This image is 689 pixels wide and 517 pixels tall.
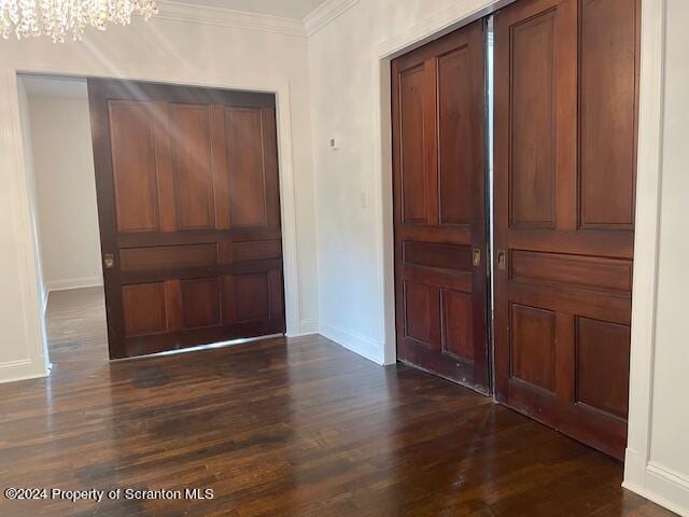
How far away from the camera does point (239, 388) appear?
336 centimetres

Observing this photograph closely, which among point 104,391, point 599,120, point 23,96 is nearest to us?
point 599,120

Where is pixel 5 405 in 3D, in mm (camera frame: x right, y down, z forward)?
(-2075, 901, 3164)

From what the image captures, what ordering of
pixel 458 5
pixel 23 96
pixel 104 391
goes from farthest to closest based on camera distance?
pixel 23 96, pixel 104 391, pixel 458 5

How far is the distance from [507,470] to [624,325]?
81cm

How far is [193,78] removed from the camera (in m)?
4.13

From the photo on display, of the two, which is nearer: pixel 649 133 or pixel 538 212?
pixel 649 133

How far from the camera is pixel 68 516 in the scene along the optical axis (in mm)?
2020

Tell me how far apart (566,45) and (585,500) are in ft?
6.46

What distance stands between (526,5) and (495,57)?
0.29 m

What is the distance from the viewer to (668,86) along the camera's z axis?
1863 millimetres

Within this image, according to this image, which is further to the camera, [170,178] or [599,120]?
[170,178]

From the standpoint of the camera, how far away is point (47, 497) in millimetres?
2158

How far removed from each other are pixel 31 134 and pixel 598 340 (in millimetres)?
7621

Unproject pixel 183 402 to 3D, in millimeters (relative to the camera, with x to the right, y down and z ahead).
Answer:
(-984, 879, 3158)

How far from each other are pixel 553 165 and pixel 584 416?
1213 mm

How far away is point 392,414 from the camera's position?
9.48 ft

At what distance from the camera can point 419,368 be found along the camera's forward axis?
11.8 ft

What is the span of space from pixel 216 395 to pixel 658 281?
2.50 m

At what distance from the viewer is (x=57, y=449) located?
2.57m

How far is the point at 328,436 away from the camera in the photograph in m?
2.63

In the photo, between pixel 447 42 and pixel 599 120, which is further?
pixel 447 42

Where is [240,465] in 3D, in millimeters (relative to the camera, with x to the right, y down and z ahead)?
(-477, 951, 2369)
